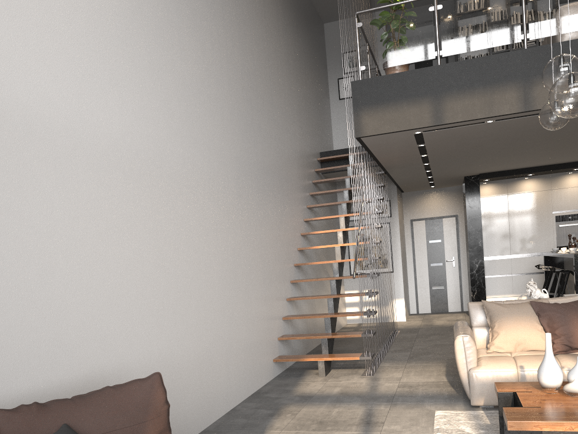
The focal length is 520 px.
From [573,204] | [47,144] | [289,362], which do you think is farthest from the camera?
[573,204]

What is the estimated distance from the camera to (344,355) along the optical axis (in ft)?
19.2

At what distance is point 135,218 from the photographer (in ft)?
12.0

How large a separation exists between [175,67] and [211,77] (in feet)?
2.33

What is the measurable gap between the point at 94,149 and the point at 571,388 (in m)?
3.34

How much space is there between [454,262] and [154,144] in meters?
8.35

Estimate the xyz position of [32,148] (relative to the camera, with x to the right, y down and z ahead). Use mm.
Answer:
(-1370, -359, 2852)

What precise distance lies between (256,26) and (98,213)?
423 centimetres

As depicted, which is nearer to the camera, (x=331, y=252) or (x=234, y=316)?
(x=234, y=316)

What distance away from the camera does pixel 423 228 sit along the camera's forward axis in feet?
36.6

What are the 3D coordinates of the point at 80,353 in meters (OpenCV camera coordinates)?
(-1.22, 0.79, 2.93)

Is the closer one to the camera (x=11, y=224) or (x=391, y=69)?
(x=11, y=224)

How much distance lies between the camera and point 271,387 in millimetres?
5480

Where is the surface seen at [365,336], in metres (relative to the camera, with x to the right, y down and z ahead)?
(0.90, 1.39, 5.88)

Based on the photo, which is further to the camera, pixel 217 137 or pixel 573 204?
pixel 573 204

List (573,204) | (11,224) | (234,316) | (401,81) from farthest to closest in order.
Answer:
(573,204) > (401,81) > (234,316) > (11,224)

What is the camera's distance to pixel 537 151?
7666 mm

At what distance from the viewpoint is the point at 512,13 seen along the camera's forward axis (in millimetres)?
5519

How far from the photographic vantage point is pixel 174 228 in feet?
13.7

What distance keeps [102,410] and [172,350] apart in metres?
1.78

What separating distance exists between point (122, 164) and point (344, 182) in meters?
7.28

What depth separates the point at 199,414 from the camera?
4.13 metres

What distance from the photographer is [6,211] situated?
8.57 feet
